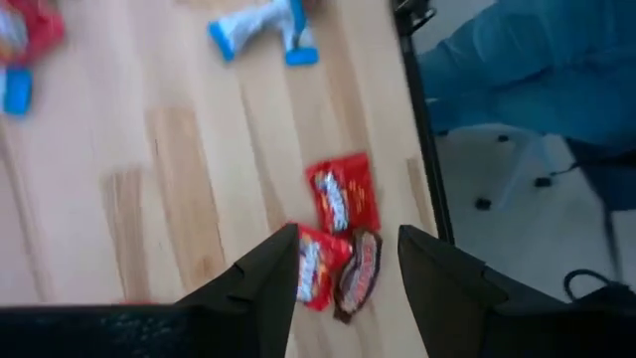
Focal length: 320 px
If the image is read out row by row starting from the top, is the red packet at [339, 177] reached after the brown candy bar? No
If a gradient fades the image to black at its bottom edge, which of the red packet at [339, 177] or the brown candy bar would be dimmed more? The brown candy bar
